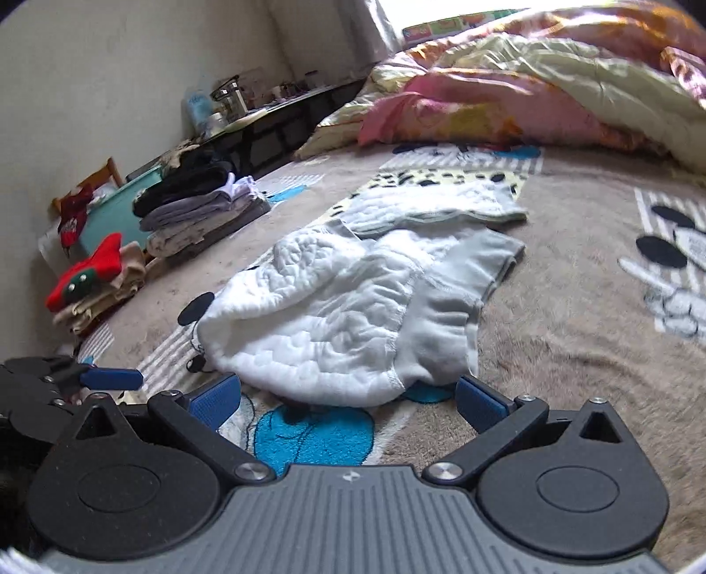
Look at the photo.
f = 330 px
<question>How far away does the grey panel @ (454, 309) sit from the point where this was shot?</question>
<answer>0.259 m.</answer>
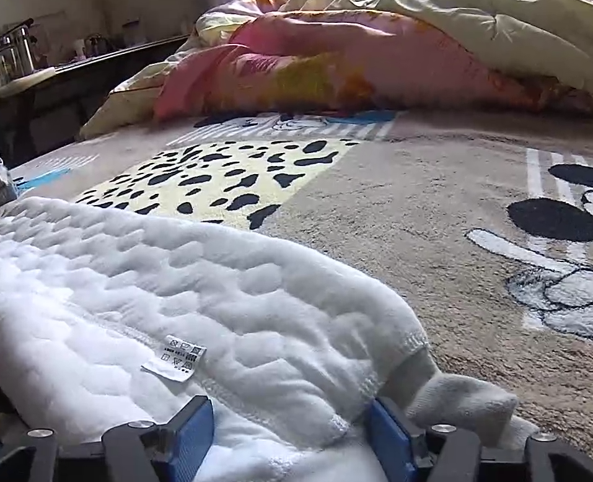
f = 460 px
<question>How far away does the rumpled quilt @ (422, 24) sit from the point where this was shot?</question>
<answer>0.561 m.</answer>
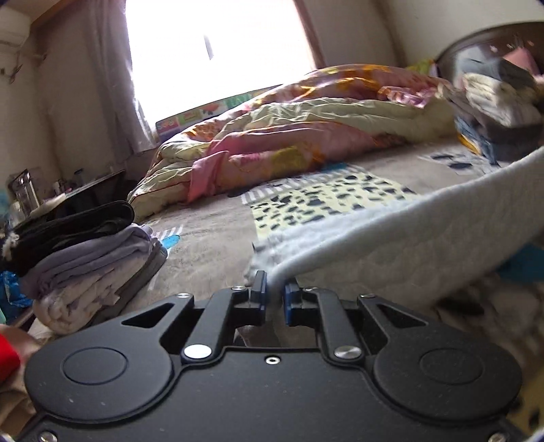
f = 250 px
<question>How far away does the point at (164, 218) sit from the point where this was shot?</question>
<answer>0.702 m.</answer>
